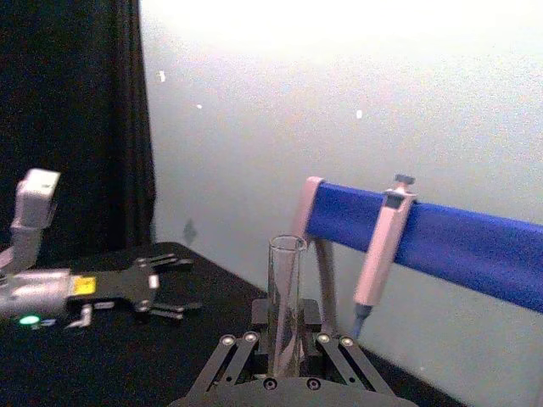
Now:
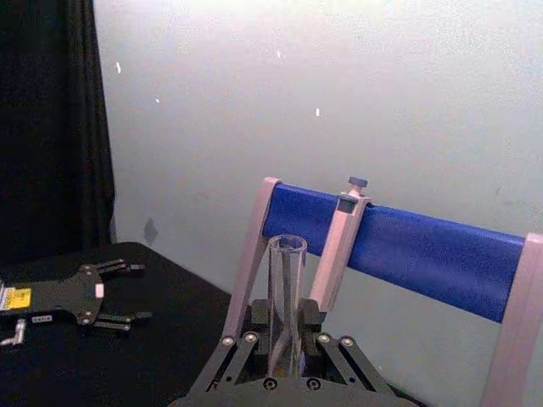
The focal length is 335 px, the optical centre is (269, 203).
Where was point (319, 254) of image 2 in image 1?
[364, 250]
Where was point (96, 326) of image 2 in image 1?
[152, 313]
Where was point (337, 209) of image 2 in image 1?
[384, 206]
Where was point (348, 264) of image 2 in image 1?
[394, 260]
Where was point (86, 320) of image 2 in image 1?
[143, 308]
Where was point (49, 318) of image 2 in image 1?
[111, 304]
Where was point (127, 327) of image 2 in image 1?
[180, 316]
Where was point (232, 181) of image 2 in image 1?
[271, 182]
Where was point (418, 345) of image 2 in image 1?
[462, 345]
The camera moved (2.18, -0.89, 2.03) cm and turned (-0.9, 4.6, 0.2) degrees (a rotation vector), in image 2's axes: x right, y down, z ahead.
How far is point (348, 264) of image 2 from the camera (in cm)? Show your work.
In image 1: (394, 260)
Lens distortion: small
Corrected for the turn = (394, 260) rotated by (0.9, -4.6, -0.2) degrees = (364, 253)
Shift in x = 364 − 348 = 16 px
Pixels from centre = 364 − 269 = 95 px
Depth = (focal length × move right − pixels from centre × move ahead) ÷ shift = (335 × 2.18 − 95 × 2.03) ÷ 16 = (730.3 − 192.85) ÷ 16 = 537.45 ÷ 16 = 33.6 cm
